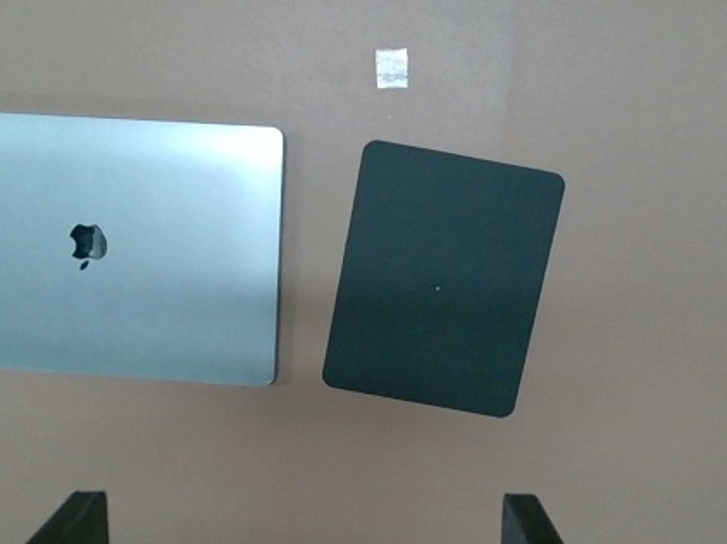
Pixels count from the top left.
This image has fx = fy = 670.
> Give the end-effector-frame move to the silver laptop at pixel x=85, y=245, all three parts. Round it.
20cm to the left / 4cm up / 37cm forward
